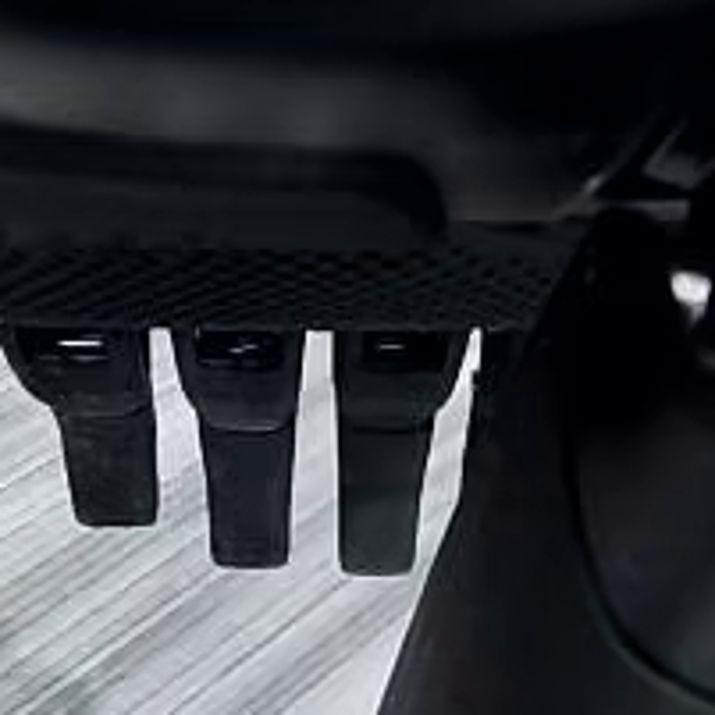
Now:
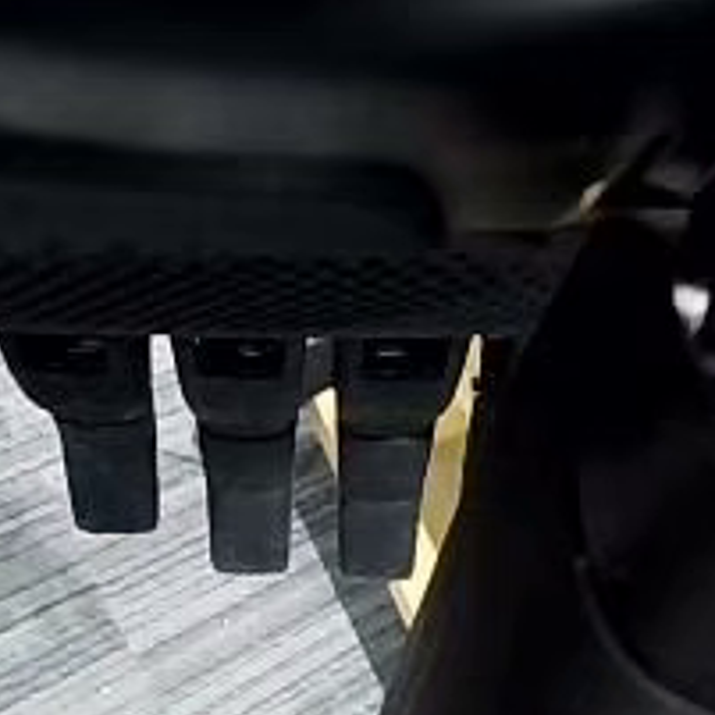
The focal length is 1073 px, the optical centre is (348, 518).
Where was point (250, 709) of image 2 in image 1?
hidden
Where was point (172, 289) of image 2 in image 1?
on the gripper
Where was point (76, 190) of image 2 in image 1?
on the gripper
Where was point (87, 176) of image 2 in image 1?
on the gripper
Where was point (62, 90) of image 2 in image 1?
on the gripper
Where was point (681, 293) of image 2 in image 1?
on the gripper
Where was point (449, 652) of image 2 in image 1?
on the gripper
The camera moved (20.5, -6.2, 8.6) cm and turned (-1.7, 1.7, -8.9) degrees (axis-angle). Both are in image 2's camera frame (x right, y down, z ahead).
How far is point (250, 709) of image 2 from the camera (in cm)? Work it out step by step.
Same point in image 1: hidden, so can't triangulate
Depth ≈ 67.1 cm
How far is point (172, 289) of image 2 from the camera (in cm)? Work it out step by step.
Same point in image 1: it moves with the camera, so can't triangulate
Depth ≈ 7.9 cm
